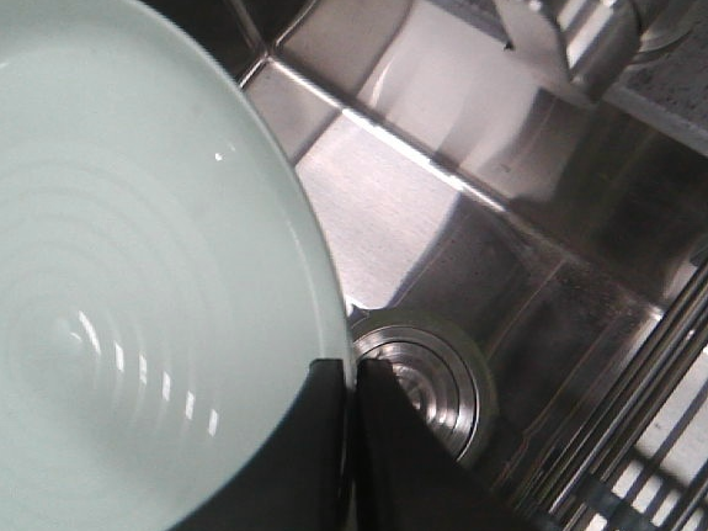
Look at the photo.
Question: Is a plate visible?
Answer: yes

